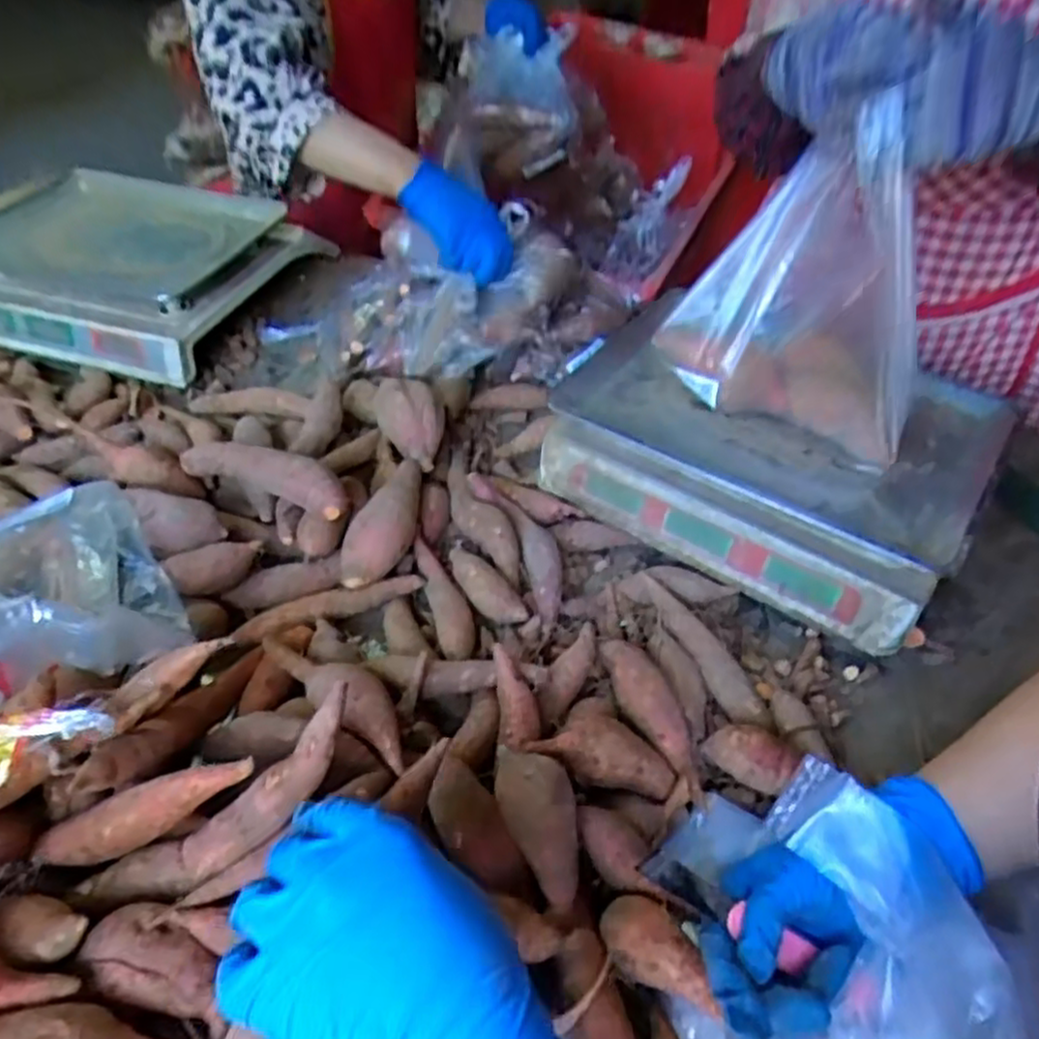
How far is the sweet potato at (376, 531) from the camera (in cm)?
62.6
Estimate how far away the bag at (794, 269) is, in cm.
56.8
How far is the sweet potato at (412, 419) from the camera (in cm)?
69.8
